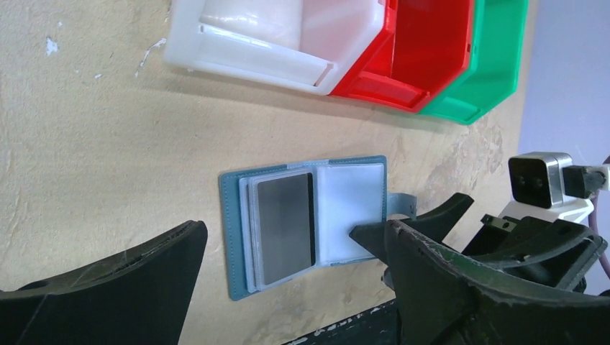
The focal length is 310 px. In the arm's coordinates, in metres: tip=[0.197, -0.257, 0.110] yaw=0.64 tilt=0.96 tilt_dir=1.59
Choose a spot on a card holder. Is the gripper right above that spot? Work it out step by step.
Card holder: at (295, 205)
Where the gripper would land: (212, 198)
Error right in the picture ≈ 0.067 m
Error up in the picture ≈ -0.011 m
Picture right, in the arm's axes = (cos(yaw), sin(yaw)) = (cos(0.64), sin(0.64)) = (0.802, 0.597)
Picture up, in the arm's axes = (-sin(yaw), cos(yaw)) = (-0.597, 0.802)
Move = error right × picture right + error up × picture up = 0.067 × (0.802, 0.597) + (-0.011) × (-0.597, 0.802) = (0.060, 0.031) m
Goal = tip + move = (0.197, -0.257) + (0.060, 0.031) = (0.257, -0.226) m
Distance to move = √(0.060² + 0.031²) = 0.068 m
Lined up (within 0.02 m)? 0.068 ≥ 0.02, so no
